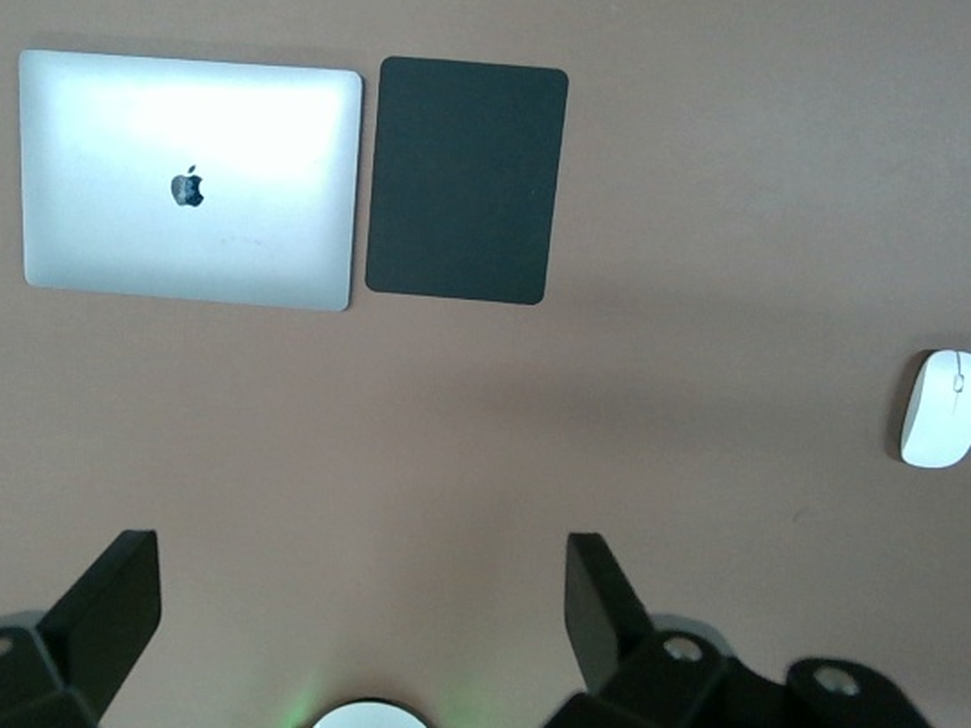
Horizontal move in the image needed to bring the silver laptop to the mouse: right.
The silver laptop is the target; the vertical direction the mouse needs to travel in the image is up.
